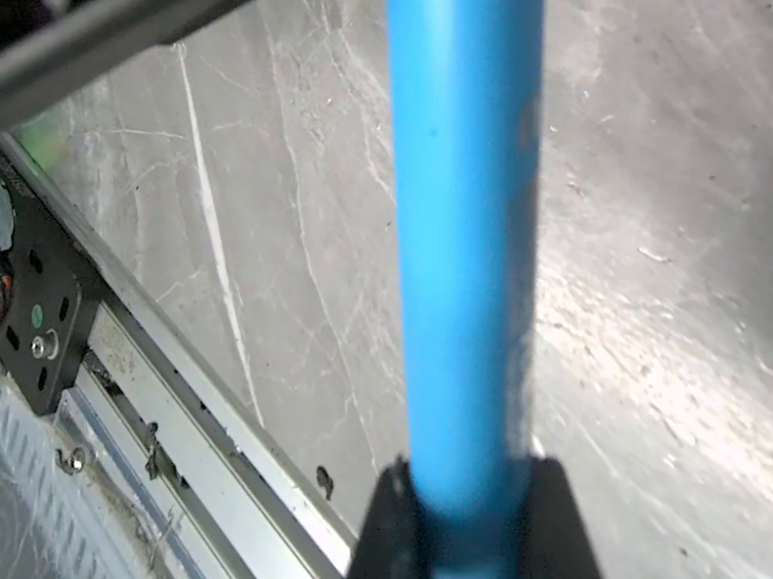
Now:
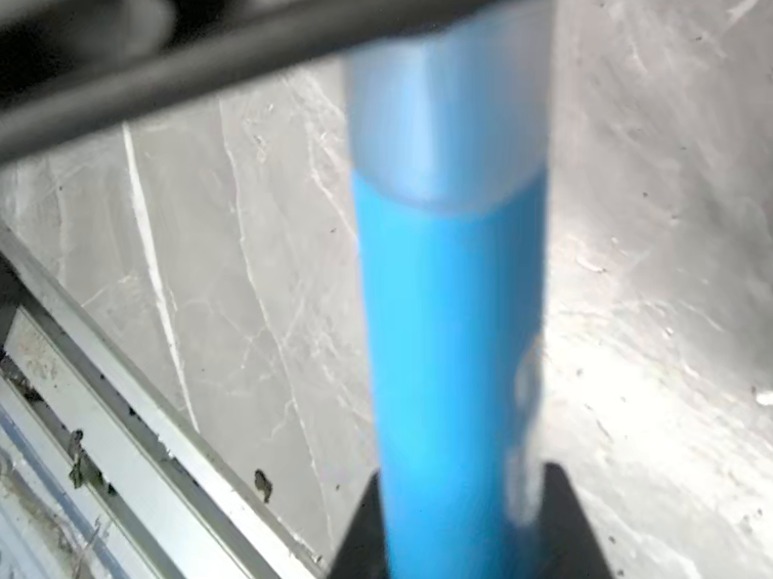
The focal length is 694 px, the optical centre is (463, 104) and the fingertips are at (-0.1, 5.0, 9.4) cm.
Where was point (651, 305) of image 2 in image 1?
[722, 297]
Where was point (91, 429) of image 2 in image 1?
[165, 422]
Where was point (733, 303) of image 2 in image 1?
out of view
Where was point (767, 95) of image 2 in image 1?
out of view
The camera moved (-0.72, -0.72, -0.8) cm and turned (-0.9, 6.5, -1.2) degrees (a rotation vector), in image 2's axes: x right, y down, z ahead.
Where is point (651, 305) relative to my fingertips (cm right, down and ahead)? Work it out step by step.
Same point in image 1: (722, 297)
Lens distortion: small, but non-square pixels can throw off triangulation
Depth ~ 18.0 cm
Right of the camera ~ 4.9 cm
Down from the camera ~ 4.9 cm
Offset = (right, down, depth) - fingertips = (4.9, 4.9, 18.0) - (-0.1, 5.0, 9.4) = (5.0, -0.1, 8.6) cm
If I closed now, would that point be between the fingertips? no
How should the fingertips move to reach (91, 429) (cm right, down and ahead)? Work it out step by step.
Same point in image 1: (165, 422)
Lens distortion: small
Corrected for the turn = (165, 422) rotated by (0.9, -6.5, 1.2) degrees = (62, 420)
Shift in x = 62 - 91 = -29 px
Pixels from centre = 62 - 463 = -401 px
Depth = (focal length * move right - pixels from centre * move ahead) / shift = (694 * (-0.72) - (-401) * (-0.8)) / (-29) = (-499.68 - 320.8) / (-29) = -820.48 / (-29) = 28.3 cm
Right of the camera ~ -15.3 cm
Down from the camera ~ 12.5 cm
Offset = (right, down, depth) - fingertips = (-15.3, 12.5, 28.3) - (-0.1, 5.0, 9.4) = (-15.2, 7.5, 18.9) cm
If I closed now, would that point be between the fingertips? no
